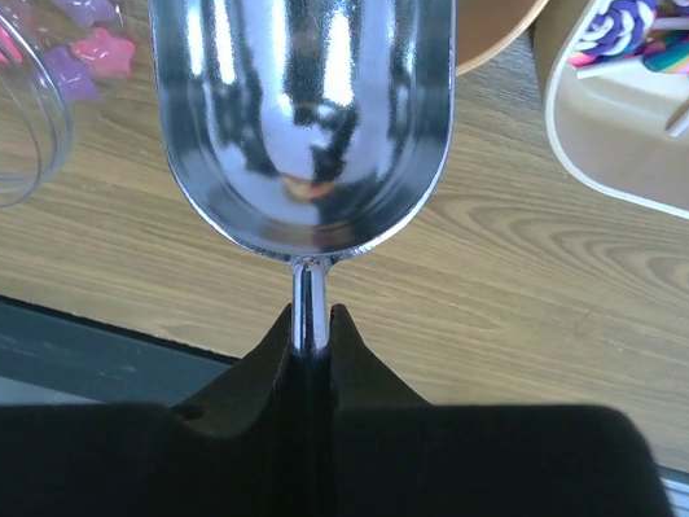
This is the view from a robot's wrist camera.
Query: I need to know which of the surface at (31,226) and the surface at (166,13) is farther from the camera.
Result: the surface at (31,226)
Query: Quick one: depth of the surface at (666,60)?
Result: around 13.7 cm
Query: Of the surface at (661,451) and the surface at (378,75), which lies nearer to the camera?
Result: the surface at (378,75)
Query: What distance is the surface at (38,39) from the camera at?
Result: around 18.6 cm
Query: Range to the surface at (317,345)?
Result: around 10.8 cm
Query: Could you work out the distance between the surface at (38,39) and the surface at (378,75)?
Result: around 15.9 cm
